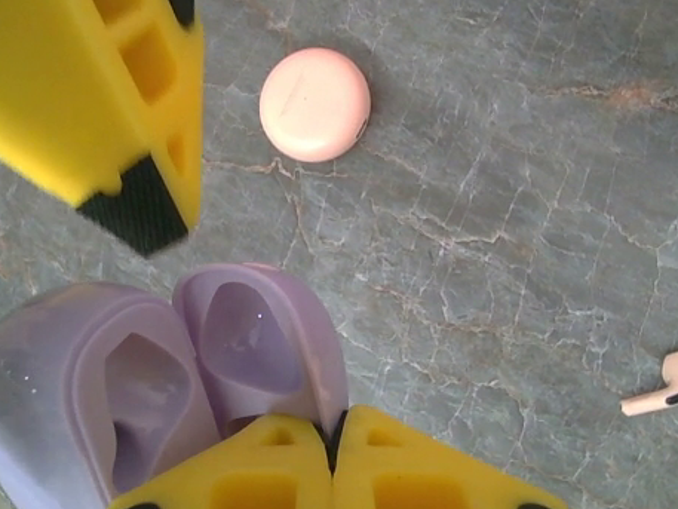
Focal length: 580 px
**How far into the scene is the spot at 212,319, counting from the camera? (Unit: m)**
0.083 m

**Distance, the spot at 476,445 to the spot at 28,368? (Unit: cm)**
20.1 cm

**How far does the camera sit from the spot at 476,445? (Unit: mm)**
238 mm

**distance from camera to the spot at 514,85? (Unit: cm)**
23.4 cm

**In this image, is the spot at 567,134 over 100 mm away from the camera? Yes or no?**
yes

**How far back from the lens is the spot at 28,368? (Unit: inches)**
2.8 in

